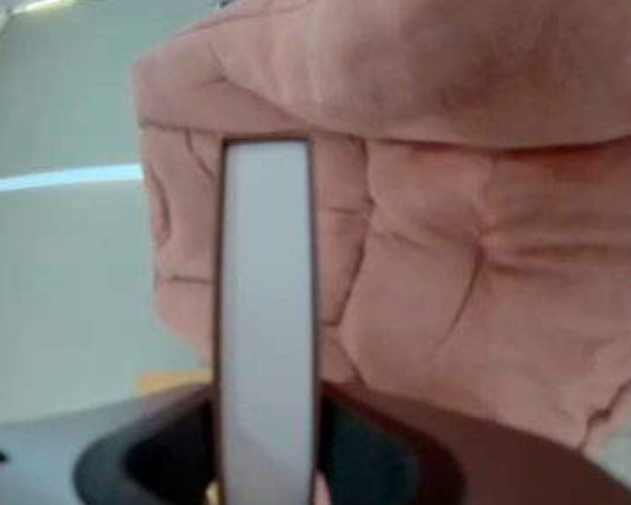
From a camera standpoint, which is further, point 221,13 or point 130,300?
point 130,300

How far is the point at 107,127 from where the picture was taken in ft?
3.331

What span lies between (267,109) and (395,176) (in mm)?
200

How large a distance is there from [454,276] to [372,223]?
0.152 m

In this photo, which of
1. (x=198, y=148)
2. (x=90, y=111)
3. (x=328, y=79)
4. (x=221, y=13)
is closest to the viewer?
(x=328, y=79)

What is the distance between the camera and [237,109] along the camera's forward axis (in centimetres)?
35.0

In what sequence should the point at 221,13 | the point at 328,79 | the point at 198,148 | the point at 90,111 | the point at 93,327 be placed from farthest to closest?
1. the point at 90,111
2. the point at 93,327
3. the point at 198,148
4. the point at 221,13
5. the point at 328,79

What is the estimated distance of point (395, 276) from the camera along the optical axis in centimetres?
36.6

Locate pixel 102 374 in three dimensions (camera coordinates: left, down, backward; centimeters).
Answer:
(90.8, 54.2, -85.4)

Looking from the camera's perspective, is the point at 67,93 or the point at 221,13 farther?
the point at 67,93

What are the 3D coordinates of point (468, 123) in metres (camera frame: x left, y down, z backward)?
(-0.087, -0.070, -0.133)

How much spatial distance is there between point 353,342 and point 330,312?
8.3 cm

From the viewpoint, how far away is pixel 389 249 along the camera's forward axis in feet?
1.230

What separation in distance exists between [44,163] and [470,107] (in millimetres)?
1650

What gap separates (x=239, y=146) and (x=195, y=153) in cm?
43.8

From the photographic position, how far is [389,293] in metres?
0.371

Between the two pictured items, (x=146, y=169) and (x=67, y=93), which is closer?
(x=146, y=169)

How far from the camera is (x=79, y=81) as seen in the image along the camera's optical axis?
3.233ft

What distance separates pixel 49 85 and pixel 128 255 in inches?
48.84

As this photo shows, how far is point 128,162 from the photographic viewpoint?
103.2cm

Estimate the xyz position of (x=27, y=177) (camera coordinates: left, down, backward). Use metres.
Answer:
(1.422, -0.395, -0.825)

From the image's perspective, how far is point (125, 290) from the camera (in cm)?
94.9

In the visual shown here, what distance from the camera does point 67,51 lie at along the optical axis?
0.972 metres
